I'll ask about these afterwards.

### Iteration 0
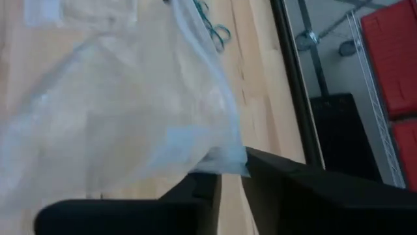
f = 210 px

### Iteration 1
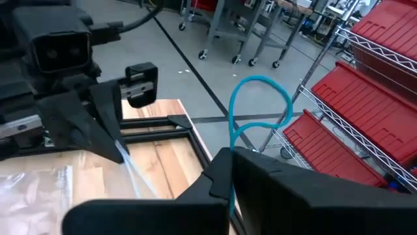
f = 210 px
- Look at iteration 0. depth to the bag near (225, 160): 9 centimetres.
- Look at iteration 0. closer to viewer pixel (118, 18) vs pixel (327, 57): Pixel (118, 18).
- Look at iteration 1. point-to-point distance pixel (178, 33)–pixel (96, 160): 350 centimetres.
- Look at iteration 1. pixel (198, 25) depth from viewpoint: 433 centimetres.
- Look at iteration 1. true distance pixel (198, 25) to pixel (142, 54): 212 centimetres.
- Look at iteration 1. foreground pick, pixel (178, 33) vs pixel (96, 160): Pixel (96, 160).
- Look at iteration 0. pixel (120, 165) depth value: 29 centimetres.
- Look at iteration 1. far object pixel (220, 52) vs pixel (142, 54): Pixel (220, 52).
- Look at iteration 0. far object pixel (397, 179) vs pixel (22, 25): Pixel (397, 179).
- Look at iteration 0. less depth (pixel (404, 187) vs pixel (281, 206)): Pixel (281, 206).
